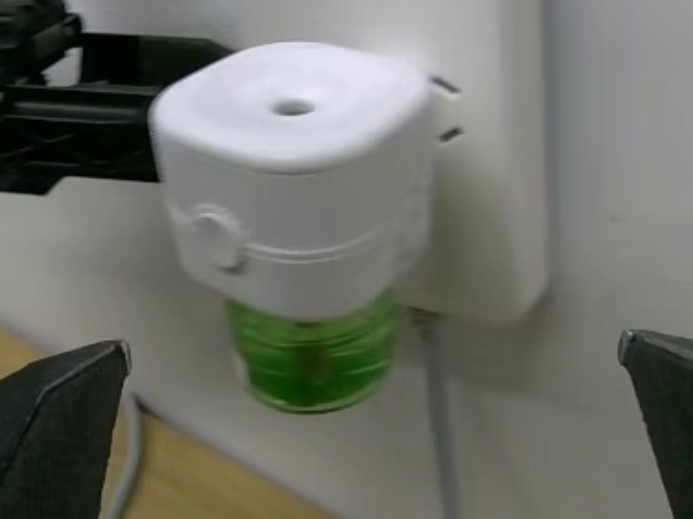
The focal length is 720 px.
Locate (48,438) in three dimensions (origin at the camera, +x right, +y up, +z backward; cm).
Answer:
(-3.1, -1.9, -7.3)

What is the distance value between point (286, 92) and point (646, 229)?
11.4 cm

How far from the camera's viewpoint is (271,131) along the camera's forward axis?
0.505 feet

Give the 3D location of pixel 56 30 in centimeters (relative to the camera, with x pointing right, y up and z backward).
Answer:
(-9.6, 7.6, -23.5)

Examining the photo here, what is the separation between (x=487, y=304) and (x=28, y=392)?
0.163 metres

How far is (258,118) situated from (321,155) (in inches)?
0.90

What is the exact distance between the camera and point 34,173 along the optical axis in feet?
0.720

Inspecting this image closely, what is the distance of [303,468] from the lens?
0.393m

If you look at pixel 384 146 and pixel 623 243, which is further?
pixel 623 243

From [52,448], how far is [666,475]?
77mm

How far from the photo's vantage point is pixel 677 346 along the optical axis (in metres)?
0.095

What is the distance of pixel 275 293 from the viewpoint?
162 mm

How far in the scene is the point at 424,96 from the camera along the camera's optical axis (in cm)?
17.7

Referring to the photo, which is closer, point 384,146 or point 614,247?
point 384,146

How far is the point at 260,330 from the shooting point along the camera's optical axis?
0.175m

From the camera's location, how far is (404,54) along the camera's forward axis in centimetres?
19.3

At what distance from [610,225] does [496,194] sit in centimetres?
4.4

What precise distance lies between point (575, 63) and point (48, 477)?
18.1 centimetres

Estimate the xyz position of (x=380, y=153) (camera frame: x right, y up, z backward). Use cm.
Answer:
(0.7, 2.3, -15.8)

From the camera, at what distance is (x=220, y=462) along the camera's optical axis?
43.7 cm
